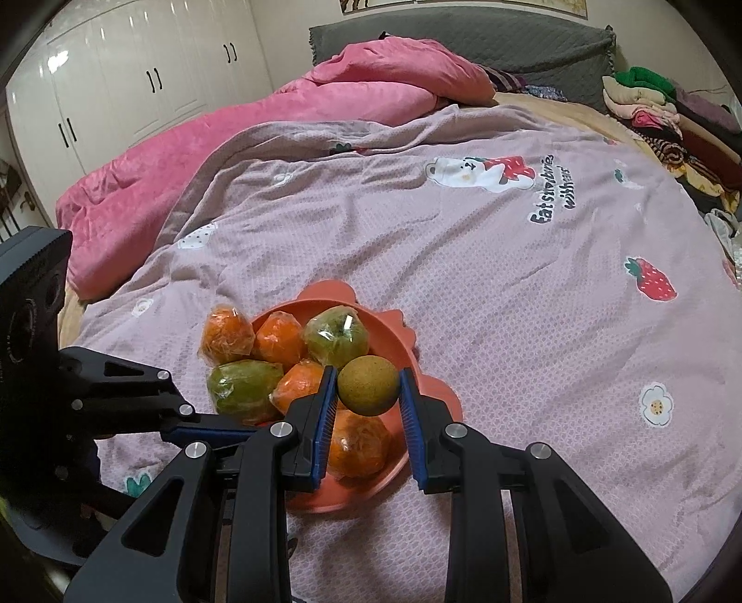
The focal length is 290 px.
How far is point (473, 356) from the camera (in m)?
0.172
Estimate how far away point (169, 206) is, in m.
0.328
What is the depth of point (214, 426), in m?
0.113
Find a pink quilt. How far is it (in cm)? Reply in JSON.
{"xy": [393, 80], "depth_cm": 60.9}
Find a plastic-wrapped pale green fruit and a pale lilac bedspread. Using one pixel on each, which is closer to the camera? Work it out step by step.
Plastic-wrapped pale green fruit: at (336, 336), depth ≈ 16.4 cm
Pale lilac bedspread: at (508, 229), depth ≈ 24.7 cm
Comparison: 16.4 < 24.7
Answer: plastic-wrapped pale green fruit
